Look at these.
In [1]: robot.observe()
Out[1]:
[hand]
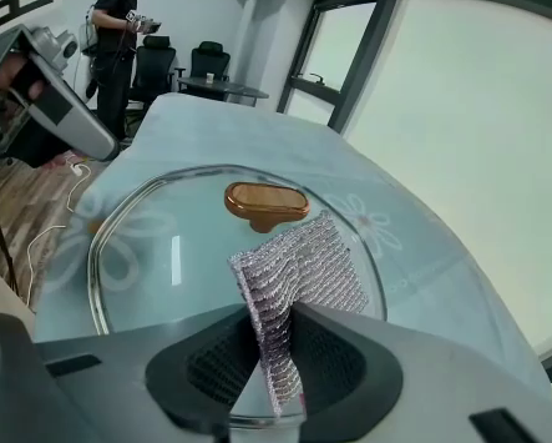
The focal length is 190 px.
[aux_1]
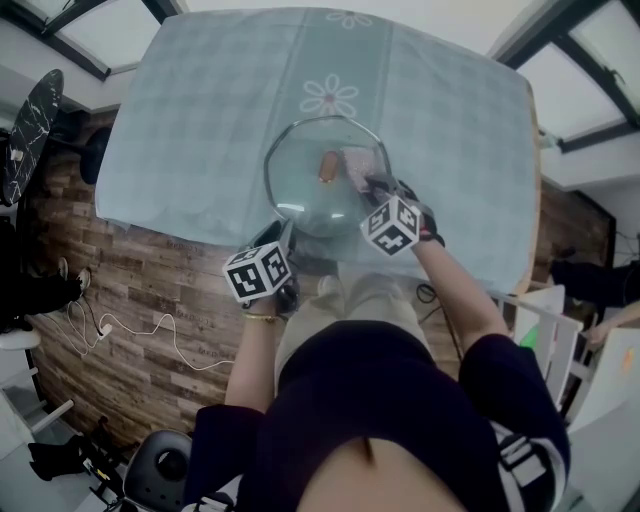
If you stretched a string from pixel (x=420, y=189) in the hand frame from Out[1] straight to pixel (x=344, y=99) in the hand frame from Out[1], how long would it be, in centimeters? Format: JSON {"result_cm": 74.1}
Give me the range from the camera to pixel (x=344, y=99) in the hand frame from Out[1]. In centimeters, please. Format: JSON {"result_cm": 104.9}
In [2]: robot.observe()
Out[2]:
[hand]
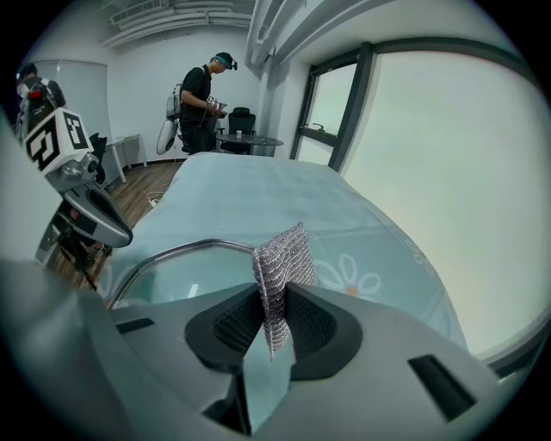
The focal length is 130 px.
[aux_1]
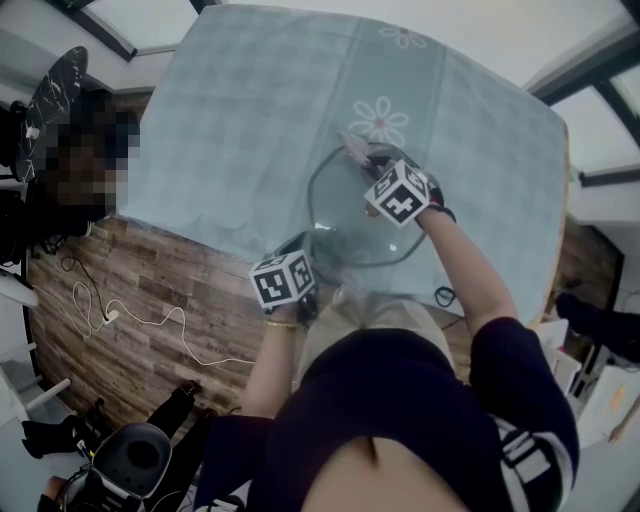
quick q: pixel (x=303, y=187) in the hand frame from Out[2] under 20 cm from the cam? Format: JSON {"result": false}
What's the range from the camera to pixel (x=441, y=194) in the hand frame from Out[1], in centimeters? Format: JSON {"result_cm": 68.8}
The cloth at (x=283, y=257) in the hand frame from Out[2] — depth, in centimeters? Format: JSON {"result_cm": 10.9}
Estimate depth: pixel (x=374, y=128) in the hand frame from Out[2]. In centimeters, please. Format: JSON {"result_cm": 66.9}
